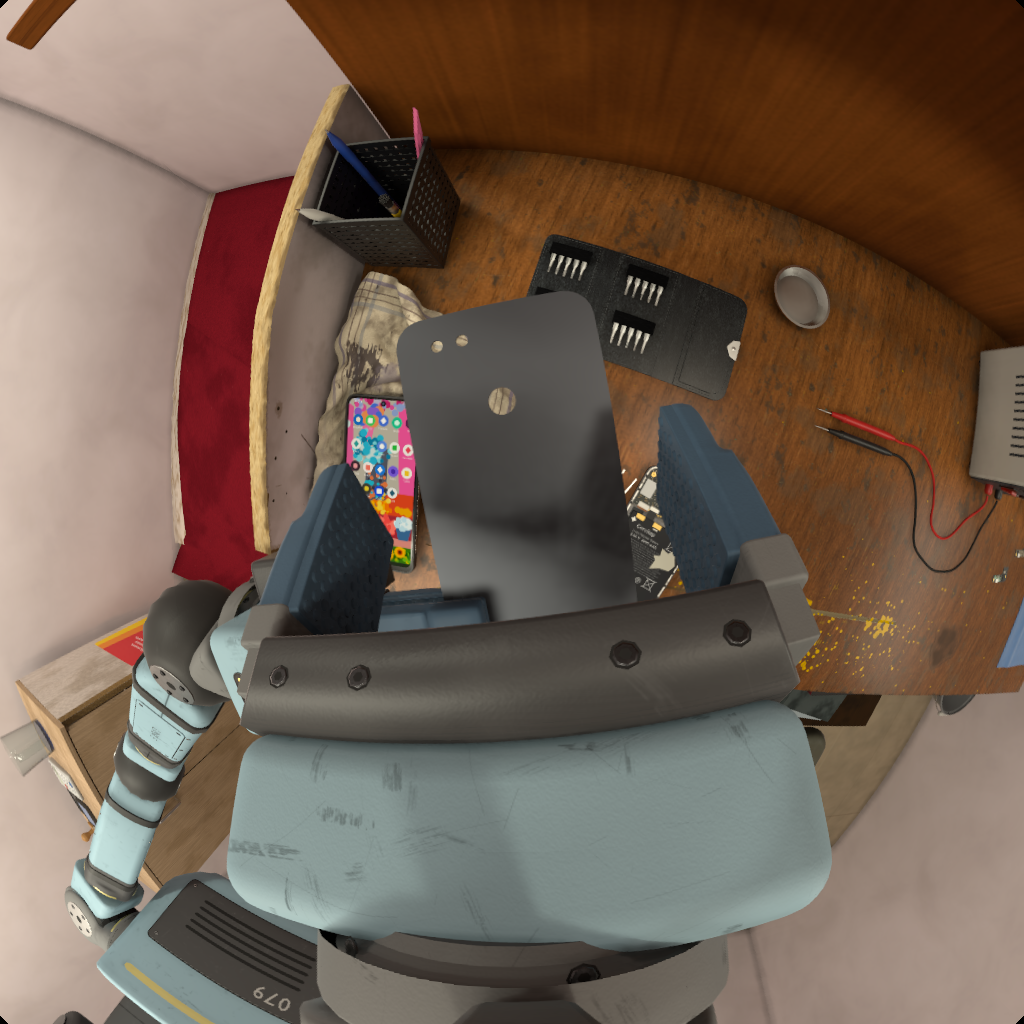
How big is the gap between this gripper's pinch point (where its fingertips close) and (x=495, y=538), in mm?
41

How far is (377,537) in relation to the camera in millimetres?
137

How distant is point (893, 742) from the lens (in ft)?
3.734

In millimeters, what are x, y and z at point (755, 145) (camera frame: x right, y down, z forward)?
(202, -304, 226)

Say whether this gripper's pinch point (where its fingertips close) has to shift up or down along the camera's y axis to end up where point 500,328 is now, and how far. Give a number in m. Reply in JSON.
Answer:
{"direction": "up", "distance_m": 0.059}

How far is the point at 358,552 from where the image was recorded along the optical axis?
0.122 meters

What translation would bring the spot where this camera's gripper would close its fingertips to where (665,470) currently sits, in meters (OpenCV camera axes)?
(0.045, -0.002, -0.013)

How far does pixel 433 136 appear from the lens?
0.313m

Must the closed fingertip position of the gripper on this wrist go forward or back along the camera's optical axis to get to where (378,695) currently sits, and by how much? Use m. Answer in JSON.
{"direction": "back", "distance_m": 0.068}

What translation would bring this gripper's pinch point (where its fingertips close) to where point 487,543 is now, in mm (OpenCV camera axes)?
(-9, 22, 36)

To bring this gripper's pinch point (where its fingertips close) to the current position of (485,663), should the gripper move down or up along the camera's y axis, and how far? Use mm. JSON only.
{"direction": "down", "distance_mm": 33}

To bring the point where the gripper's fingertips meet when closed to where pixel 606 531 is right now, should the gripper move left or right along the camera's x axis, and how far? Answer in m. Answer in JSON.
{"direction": "right", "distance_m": 0.036}

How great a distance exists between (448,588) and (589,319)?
0.118m

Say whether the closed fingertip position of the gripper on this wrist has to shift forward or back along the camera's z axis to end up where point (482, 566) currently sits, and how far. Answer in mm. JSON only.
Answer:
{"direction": "forward", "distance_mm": 38}

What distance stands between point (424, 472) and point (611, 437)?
2.84 inches

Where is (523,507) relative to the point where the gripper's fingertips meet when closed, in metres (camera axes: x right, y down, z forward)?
(0.005, 0.008, 0.032)

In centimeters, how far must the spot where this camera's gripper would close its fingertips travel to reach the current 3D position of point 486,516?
3.7

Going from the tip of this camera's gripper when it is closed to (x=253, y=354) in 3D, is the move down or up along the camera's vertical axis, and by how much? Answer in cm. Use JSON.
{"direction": "up", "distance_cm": 11.3}

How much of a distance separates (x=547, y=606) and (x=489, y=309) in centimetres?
11.7

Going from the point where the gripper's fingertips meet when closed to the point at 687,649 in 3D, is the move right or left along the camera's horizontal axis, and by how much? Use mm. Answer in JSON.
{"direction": "right", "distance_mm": 27}
